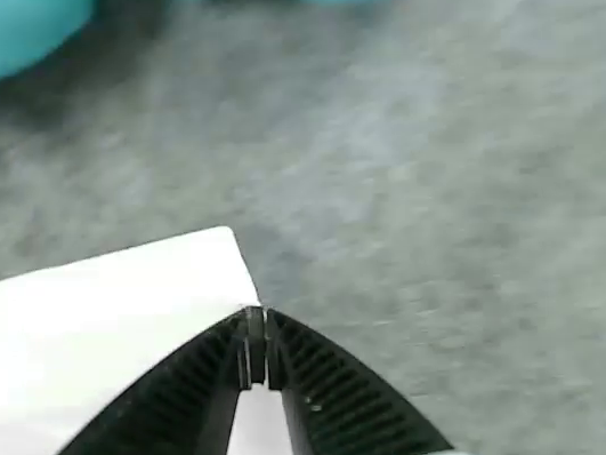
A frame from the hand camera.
**Question:** depth from camera for the point at (587, 393)
Report lengths in millimetres. Return JSON.
**Answer:** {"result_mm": 189}

**Question:** Check which of the point at (501, 314) and the point at (268, 34) is farther from the camera. Return JSON.
**Answer:** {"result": "point at (501, 314)"}

**Question:** Depth comparison between the point at (539, 417) and the point at (103, 1): which is farther? Return JSON.
**Answer:** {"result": "point at (539, 417)"}

**Question:** Tell me the distance between the camera and the point at (469, 342). Report lengths in millimetres. Return JSON.
**Answer:** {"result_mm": 174}

**Question:** Along the viewing direction, how far away is the point at (483, 189)? Report lengths in millimetres. Return JSON.
**Answer:** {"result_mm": 164}

**Question:** What's the as-the-crow-flies distance from the point at (501, 314) to the point at (469, 342)? Report lengths in millimetres. Return JSON.
**Answer:** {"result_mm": 14}

